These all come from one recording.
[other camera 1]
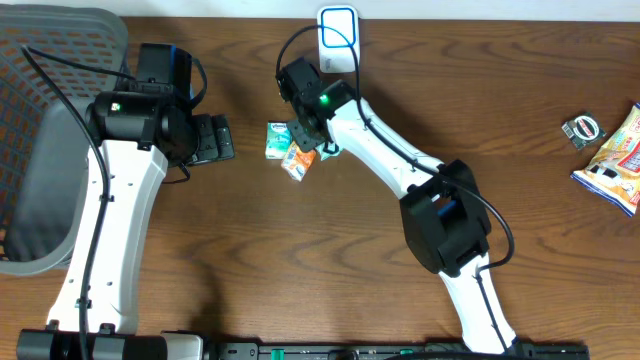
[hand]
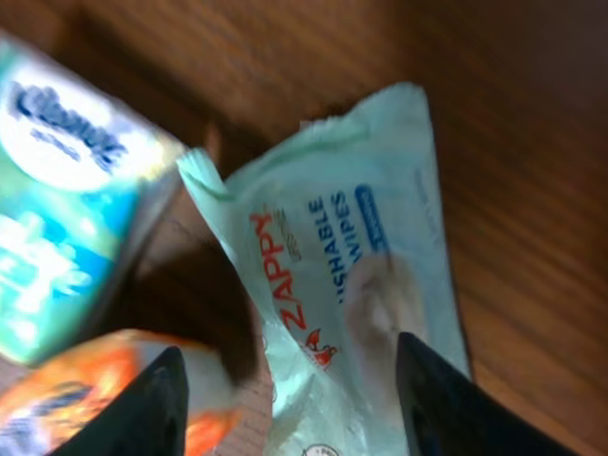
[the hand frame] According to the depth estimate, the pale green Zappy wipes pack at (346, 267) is 10.1cm from the camera.
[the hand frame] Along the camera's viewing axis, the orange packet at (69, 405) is 8.9cm out.
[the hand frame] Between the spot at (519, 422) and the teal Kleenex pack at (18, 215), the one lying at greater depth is the teal Kleenex pack at (18, 215).
